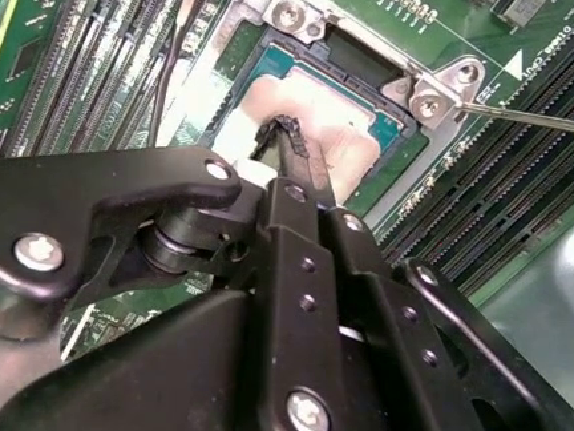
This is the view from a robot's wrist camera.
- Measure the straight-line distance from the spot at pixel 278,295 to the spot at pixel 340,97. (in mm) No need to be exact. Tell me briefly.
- Around 81 millimeters, point to point.
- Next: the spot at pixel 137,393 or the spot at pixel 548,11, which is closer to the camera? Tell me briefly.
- It's the spot at pixel 137,393.
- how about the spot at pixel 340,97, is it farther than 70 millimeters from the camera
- Yes.
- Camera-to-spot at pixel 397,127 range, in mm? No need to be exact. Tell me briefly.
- Around 154 millimeters.
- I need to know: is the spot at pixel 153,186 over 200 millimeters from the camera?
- No.
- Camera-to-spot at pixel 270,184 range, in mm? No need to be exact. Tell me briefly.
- 126 millimeters.
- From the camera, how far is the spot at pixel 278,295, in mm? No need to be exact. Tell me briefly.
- Roughly 83 millimeters from the viewpoint.
